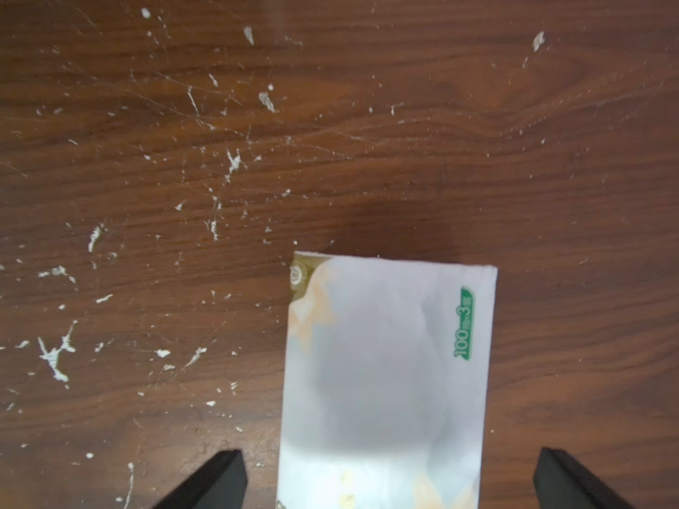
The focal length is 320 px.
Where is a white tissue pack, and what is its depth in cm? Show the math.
Pixel: (386, 322)
Opposite edges: (282, 411), (483, 426)
Span in the image = √((483 - 282)² + (426 - 411)²) = 202 px
True span ≈ 8.6 cm
Distance = focal length × true span / span in the image = 320 × 8.6 / 202 = 13.6 cm
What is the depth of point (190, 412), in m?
0.188
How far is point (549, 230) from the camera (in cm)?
19.6
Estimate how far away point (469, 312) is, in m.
0.141
